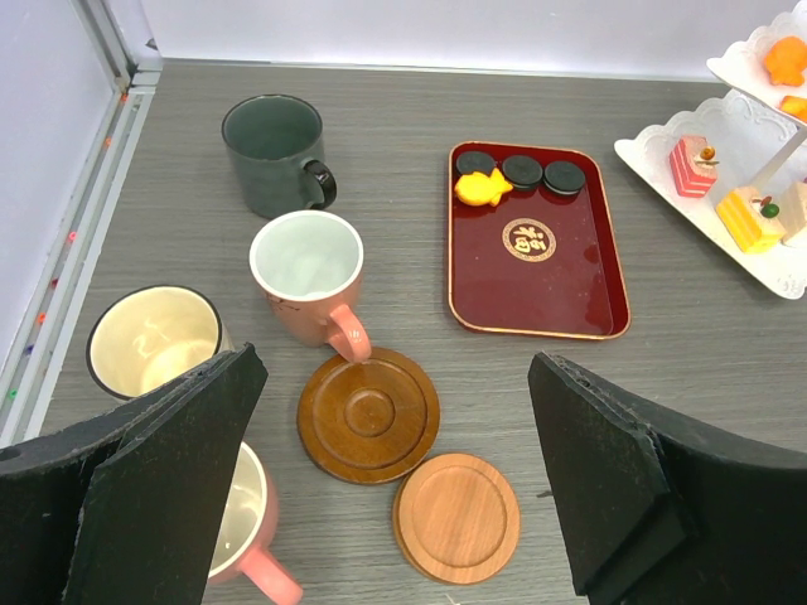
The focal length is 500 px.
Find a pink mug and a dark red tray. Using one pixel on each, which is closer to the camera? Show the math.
Pink mug: pixel (307, 255), depth: about 40.6 cm
Dark red tray: pixel (568, 295), depth: about 47.3 cm
Depths: 40.6 < 47.3
Closer: pink mug
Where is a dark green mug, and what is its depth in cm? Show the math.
Pixel: (270, 131)
Edges: (234, 165), (322, 145)
Size in pixels = sqrt((322 - 234)^2 + (165 - 145)^2) = 90 px
Physical size: about 8.1 cm
Distance = focal length * physical size / size in pixels = 500 * 8.1 / 90 = 45.0 cm
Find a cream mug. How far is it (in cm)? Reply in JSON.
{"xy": [160, 330], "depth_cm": 37.6}
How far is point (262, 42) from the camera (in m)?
0.630
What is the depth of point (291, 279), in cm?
41.2
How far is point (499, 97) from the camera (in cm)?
62.5
